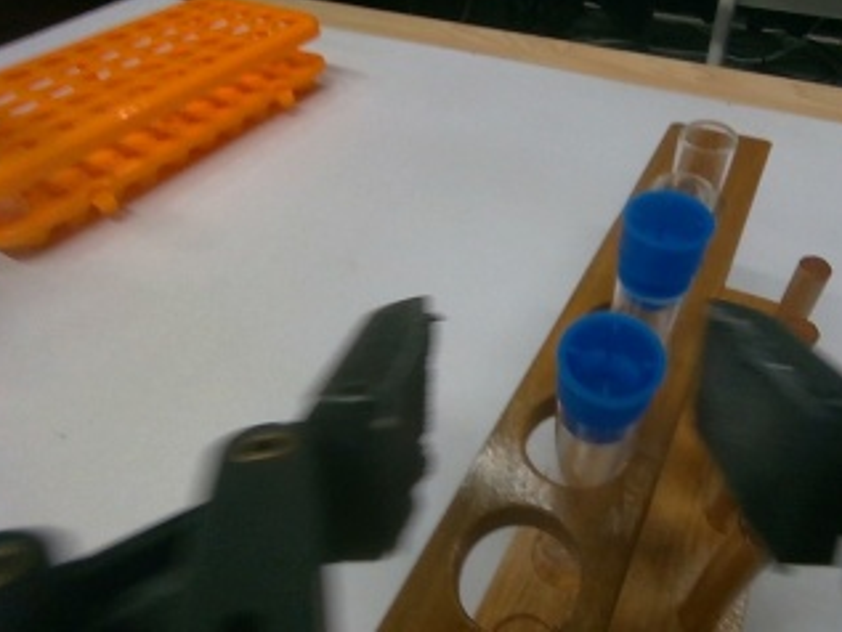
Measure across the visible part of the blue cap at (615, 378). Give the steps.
Real size: about 1.5 cm
Edges: (559, 378), (662, 378)
Size in the image = 662 - 559 = 103 px
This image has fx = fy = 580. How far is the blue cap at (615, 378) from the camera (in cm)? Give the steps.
Depth = focal length * real size / size in the image = 580 * 1.5 / 103 = 8.4 cm
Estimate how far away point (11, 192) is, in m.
0.277
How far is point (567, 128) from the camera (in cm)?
37.0
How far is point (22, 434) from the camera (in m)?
0.226
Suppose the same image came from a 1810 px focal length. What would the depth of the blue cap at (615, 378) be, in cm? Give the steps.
Depth = focal length * real size / size in the image = 1810 * 1.5 / 103 = 26.4 cm
